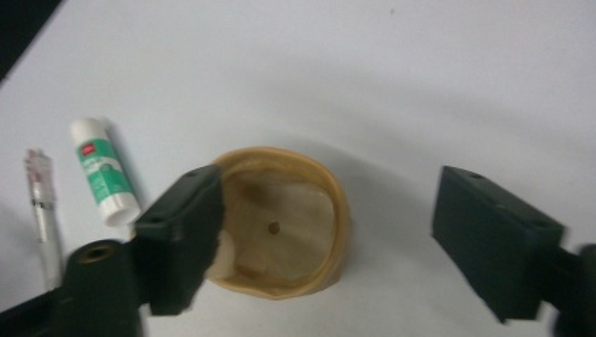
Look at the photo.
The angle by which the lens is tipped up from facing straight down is 22°.
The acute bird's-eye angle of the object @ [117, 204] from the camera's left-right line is 58°.
